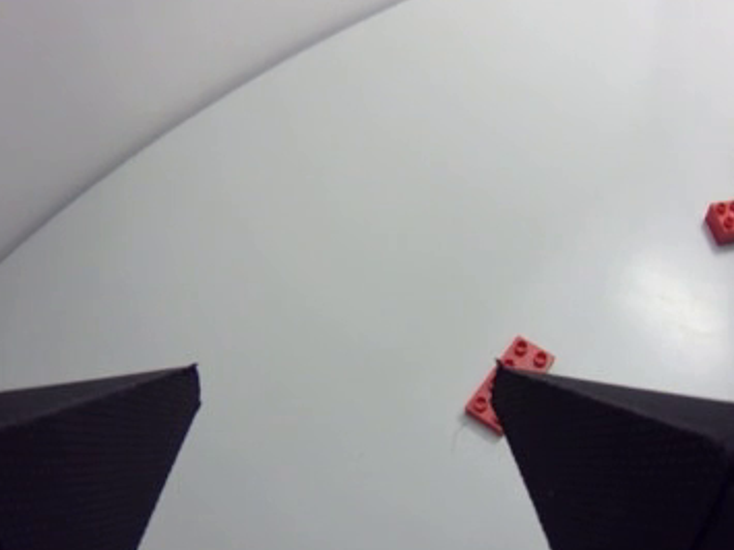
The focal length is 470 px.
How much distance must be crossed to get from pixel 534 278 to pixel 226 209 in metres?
0.312

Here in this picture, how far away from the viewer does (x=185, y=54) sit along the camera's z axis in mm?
558

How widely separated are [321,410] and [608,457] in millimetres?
276

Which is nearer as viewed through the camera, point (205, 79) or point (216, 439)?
point (216, 439)

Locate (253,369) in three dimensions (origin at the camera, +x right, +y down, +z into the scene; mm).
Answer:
(-89, 74, 357)

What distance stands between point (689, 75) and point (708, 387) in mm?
392

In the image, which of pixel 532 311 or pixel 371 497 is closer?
pixel 371 497

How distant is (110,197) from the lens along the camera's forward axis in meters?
0.552

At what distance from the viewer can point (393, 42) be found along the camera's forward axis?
0.597m

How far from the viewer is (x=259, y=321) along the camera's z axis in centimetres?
38.2

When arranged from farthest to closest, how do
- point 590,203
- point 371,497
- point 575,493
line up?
point 590,203
point 371,497
point 575,493

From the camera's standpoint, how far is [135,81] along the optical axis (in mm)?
540

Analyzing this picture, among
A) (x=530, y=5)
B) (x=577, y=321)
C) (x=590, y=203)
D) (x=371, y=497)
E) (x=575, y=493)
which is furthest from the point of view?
(x=530, y=5)

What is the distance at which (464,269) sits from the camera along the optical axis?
363 millimetres

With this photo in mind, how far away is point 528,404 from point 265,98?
0.583 metres

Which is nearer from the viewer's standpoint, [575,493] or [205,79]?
[575,493]

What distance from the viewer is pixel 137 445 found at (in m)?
0.073

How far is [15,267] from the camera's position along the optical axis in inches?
20.97

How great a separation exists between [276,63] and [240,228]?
0.338 meters

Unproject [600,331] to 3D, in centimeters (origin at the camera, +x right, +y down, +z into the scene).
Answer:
(16.7, 4.1, 30.4)

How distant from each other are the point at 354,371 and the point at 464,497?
0.397 feet

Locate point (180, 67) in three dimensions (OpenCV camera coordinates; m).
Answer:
(-0.254, -0.285, 0.566)

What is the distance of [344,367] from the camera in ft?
1.117
